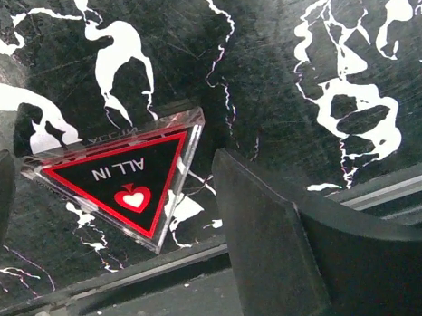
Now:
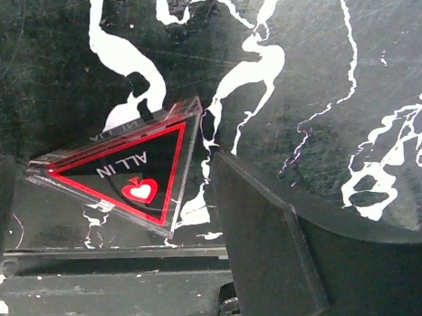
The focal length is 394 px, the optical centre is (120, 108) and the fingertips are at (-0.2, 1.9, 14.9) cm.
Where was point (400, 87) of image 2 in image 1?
out of view
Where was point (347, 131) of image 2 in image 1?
[266, 63]
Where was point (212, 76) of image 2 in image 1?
[84, 76]
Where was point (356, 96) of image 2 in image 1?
[240, 25]
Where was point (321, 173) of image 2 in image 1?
[277, 116]
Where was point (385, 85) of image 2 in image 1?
[260, 0]
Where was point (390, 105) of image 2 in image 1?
[289, 14]
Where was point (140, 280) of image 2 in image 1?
[192, 289]
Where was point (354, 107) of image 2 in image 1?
[249, 36]
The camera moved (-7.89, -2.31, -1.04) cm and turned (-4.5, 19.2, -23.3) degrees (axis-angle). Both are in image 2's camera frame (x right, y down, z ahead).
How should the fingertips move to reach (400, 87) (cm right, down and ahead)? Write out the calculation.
Same point in image 1: out of view, so can't triangulate
Depth ≈ 13.8 cm
Right of the camera ≈ 10.0 cm
Down from the camera ≈ -0.7 cm
From the fingertips = (right, down, depth) - fingertips = (10.0, -0.7, 13.8) - (-0.2, 1.9, 14.9) = (10.2, -2.6, -1.1) cm
Between the fingers? no
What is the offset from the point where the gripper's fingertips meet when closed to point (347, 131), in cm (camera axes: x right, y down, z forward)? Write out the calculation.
Same point in image 1: (266, 63)
Lens distortion: small
With the camera's turn undone = (266, 63) rotated by (4.5, -19.2, 23.3) degrees = (143, 68)
Parallax in x = 143 - 347 = -204 px
Pixels from centre = 143 - 120 = 23 px
Depth = (focal length · move right - pixels from centre · move ahead) / parallax = (394 · (-7.89) - 23 · (-1.04)) / (-204) = (-3108.66 - (-23.92)) / (-204) = -3084.74 / (-204) = 15.1 cm
Right of the camera = (x - centre x) · depth / focal length = (347 - 120) · 15.1 / 394 = 8.7 cm
Down from the camera = (y - centre y) · depth / focal length = (131 - 108) · 15.1 / 394 = 0.9 cm
From the fingertips = (right, down, depth) - fingertips = (8.7, 0.9, 15.1) - (-0.2, 1.9, 14.9) = (8.9, -1.0, 0.2) cm
Between the fingers? no
